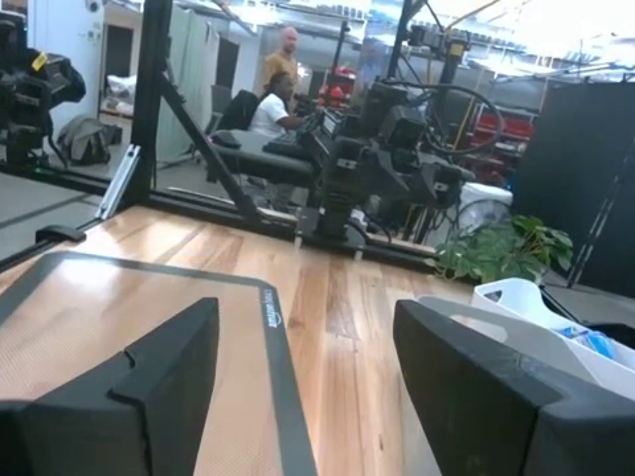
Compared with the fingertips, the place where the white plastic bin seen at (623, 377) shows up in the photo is lower.
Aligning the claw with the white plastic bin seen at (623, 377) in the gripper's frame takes 0.301 metres right and 0.188 metres down.
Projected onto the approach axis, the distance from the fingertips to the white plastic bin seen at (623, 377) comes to 0.212 metres.
